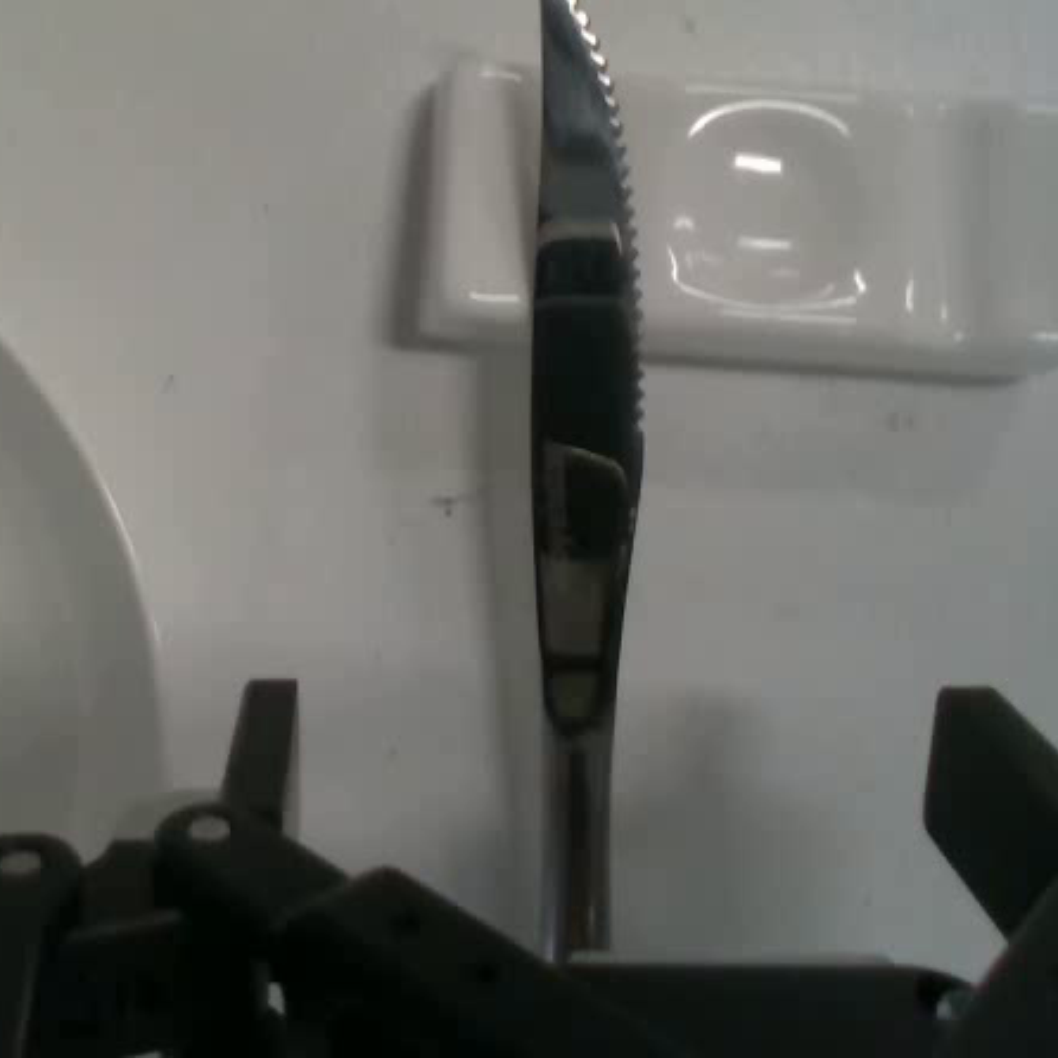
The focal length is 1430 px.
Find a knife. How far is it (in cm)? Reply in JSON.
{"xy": [589, 442], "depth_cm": 21.4}
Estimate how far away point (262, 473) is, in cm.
23.3
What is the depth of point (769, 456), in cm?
23.5
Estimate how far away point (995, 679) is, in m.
0.236
